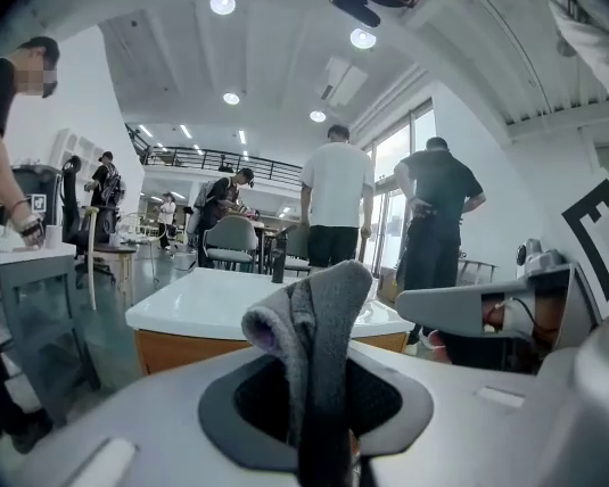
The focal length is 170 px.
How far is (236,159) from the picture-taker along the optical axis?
572.4 centimetres

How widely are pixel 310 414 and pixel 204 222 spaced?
2.368m

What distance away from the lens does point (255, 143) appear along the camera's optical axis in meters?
5.616

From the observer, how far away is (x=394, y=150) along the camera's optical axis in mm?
4213

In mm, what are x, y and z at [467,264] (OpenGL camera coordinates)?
(2127, -238, -1703)

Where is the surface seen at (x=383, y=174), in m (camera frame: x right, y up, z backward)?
(2.278, 2.063, -4.626)

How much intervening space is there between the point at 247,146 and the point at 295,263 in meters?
5.740

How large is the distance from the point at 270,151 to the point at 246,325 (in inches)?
271.86

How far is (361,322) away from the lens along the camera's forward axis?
1.098ft

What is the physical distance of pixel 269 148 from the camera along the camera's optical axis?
5.844 metres

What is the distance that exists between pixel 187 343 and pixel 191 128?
6.823 m

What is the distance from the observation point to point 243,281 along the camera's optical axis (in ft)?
1.781

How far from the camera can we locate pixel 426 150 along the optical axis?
1021 millimetres

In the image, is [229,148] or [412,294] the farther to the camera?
[229,148]

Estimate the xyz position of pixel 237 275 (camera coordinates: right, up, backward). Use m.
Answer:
(-0.246, -0.116, -0.602)

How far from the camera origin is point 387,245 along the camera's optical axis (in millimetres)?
4140

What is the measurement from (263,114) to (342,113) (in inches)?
97.41

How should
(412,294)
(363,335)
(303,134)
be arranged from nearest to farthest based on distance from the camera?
(412,294) → (363,335) → (303,134)

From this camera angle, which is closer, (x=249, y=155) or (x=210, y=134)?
(x=210, y=134)

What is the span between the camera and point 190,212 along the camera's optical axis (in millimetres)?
2029

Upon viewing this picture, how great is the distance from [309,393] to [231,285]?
1.545ft

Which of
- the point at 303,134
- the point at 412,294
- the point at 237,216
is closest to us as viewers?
the point at 412,294
